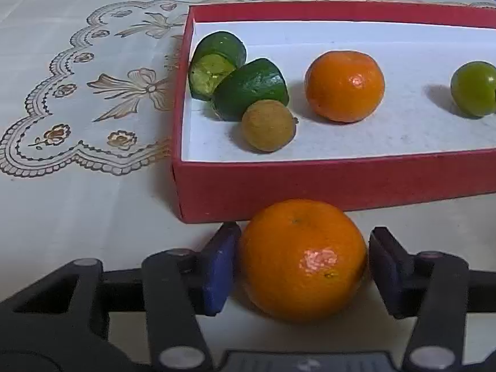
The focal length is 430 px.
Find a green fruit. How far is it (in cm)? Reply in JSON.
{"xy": [474, 82], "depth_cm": 24.9}
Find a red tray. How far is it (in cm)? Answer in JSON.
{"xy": [213, 191], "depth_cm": 16.5}
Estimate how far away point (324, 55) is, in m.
0.237
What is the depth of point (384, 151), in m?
0.226
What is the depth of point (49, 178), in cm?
18.7
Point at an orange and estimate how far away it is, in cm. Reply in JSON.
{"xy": [302, 253], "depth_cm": 12.1}
